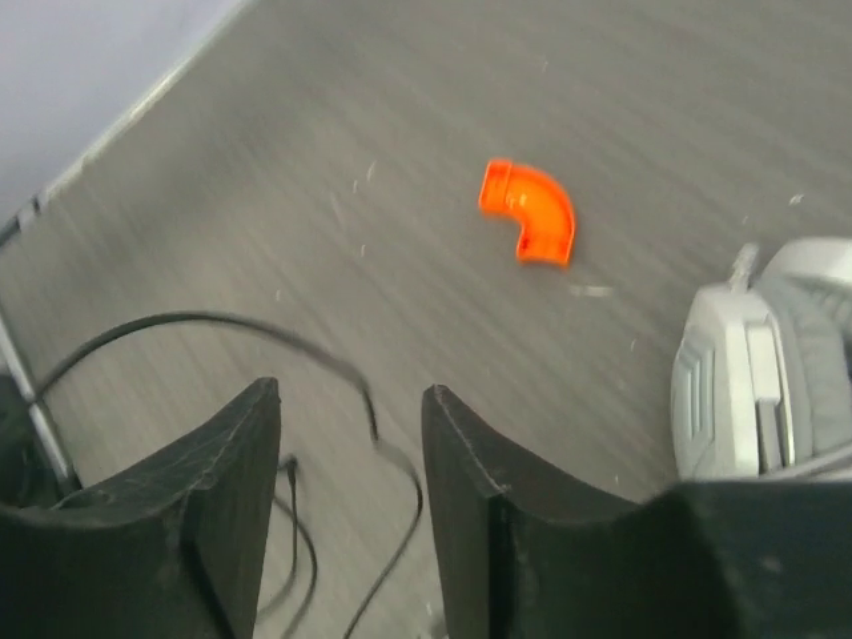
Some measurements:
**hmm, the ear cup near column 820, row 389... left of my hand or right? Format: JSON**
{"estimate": "right"}

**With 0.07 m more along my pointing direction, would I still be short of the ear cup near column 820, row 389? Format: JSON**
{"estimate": false}

